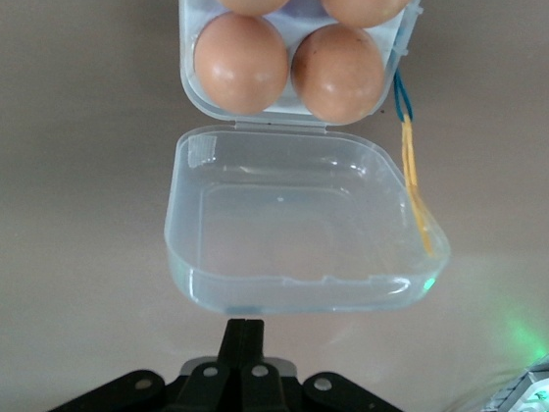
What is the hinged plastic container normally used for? Storing and carrying eggs.
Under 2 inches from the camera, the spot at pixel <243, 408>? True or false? False.
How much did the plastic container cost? The photo can't show what the container cost, so I can't tell.
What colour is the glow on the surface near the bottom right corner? The glow is green.
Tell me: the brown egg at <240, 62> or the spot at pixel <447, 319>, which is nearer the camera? brown egg at <240, 62>
